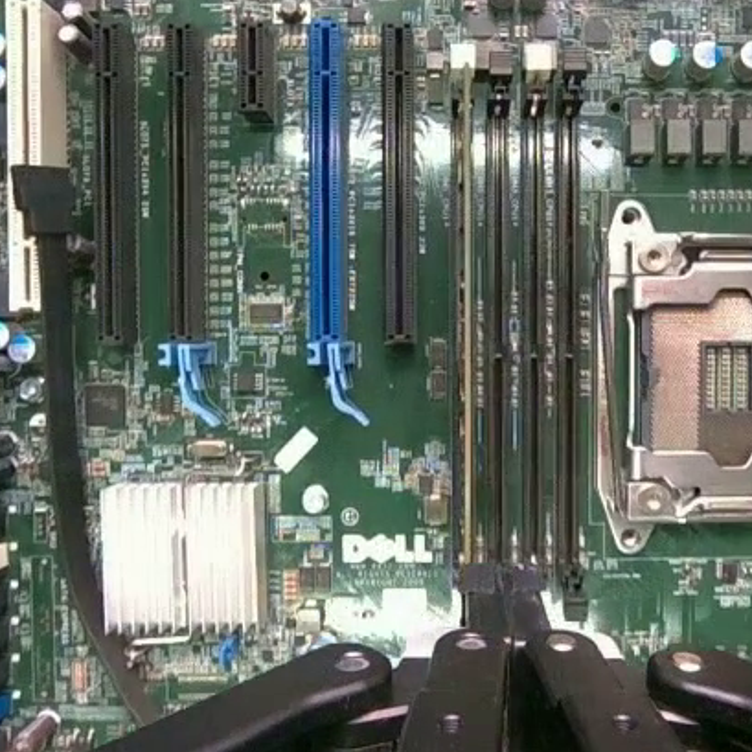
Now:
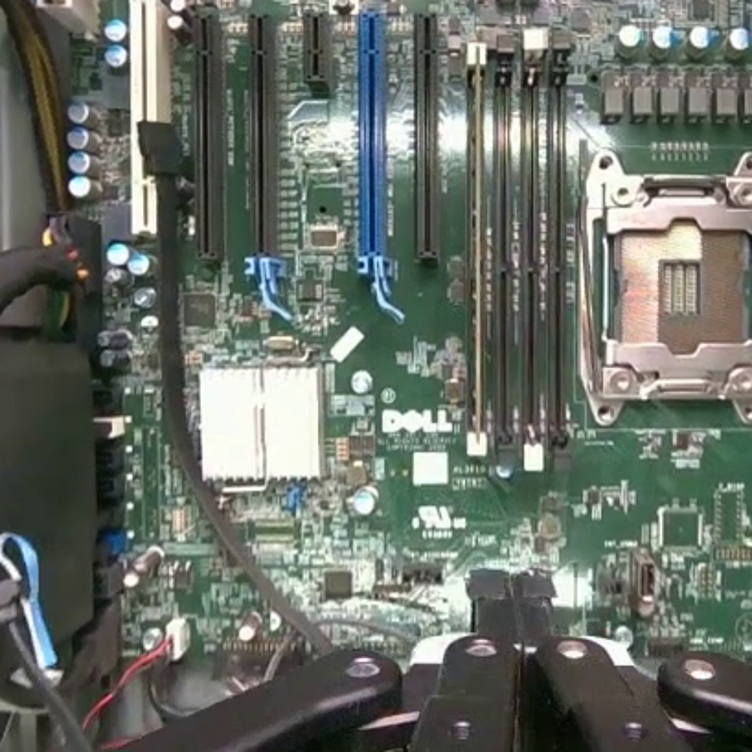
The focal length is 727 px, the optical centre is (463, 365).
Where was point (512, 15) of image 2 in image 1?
[509, 25]
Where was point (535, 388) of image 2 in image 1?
[540, 507]
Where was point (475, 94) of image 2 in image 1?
[462, 128]
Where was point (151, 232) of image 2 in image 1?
[35, 309]
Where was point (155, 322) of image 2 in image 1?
[45, 422]
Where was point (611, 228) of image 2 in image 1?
[638, 302]
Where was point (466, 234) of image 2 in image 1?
[450, 308]
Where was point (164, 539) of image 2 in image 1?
[60, 701]
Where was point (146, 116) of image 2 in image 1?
[27, 158]
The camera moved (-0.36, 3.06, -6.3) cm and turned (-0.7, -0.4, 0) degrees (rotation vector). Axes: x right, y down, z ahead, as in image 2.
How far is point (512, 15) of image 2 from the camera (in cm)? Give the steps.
Same point in image 1: (509, 25)
Lens distortion: small
Corrected for the turn = (509, 25) rotated by (0.7, 0.4, 0) degrees = (514, 14)
Shift in x = 514 - 512 = 2 px, too small to triangulate
Depth by eye ≈ 27.4 cm
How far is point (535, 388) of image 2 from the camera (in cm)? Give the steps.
Same point in image 1: (540, 507)
Lens distortion: small
Corrected for the turn = (540, 507) rotated by (0.7, 0.4, 0) degrees = (545, 498)
Shift in y = 498 - 388 = 110 px
Pixels from centre = 498 - 365 = 133 px
Depth = (focal length * move down - pixels from centre * move ahead) / shift = (727 * 3.06 - 133 * (-6.3)) / 110 = (2224.62 - (-837.9)) / 110 = 3062.52 / 110 = 27.8 cm
